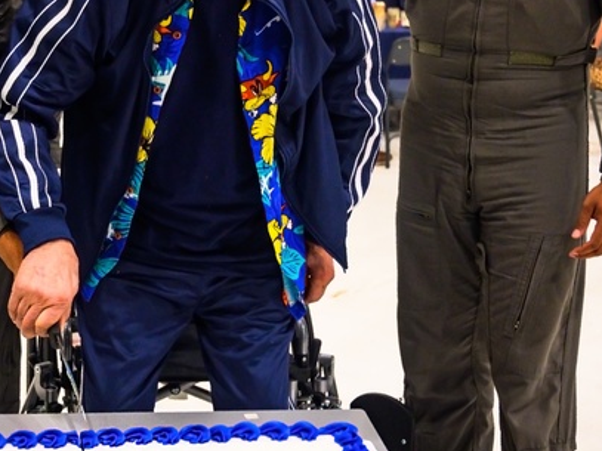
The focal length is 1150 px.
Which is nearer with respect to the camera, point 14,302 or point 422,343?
point 14,302

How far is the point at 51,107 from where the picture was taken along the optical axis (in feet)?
5.58

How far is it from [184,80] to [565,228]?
0.94 metres

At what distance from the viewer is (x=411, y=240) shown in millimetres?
2514

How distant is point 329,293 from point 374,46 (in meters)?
2.62

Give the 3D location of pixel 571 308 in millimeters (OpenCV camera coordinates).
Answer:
(543, 166, 2408)

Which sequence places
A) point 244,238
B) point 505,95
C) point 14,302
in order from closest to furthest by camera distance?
point 14,302, point 244,238, point 505,95

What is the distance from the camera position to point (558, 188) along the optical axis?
2.34 meters

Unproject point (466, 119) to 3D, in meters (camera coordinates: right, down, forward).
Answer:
(0.33, -0.22, 2.37)

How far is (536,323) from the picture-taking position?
235 centimetres

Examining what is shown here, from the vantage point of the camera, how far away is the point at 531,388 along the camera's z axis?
2376mm

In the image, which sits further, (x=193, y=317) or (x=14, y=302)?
(x=193, y=317)

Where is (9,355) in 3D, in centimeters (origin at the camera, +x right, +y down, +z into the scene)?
(-58, 26, 226)

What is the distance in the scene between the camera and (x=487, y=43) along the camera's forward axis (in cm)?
232

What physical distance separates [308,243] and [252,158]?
7.6 inches

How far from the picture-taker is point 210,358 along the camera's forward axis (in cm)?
193

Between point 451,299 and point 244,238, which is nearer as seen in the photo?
point 244,238

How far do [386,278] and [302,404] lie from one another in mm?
2599

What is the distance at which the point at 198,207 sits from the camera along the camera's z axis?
72.9 inches

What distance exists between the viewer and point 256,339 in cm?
190

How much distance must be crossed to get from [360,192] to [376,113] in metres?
0.16

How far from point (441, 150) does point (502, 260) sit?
10.1 inches

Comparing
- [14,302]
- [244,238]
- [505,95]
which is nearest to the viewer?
[14,302]
